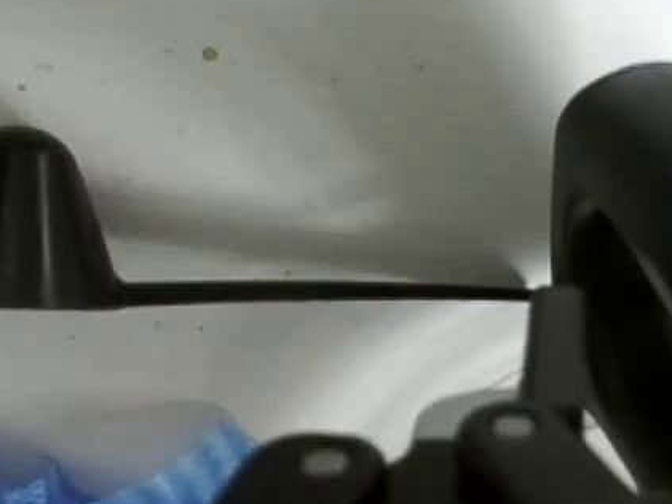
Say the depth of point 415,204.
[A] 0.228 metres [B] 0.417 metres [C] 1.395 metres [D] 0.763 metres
A
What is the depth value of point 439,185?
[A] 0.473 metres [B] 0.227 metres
B
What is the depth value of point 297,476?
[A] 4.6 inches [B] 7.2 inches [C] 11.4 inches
A
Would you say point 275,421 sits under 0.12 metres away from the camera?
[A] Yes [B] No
B
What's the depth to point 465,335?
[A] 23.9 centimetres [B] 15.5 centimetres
A
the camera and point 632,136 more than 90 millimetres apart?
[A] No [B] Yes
B
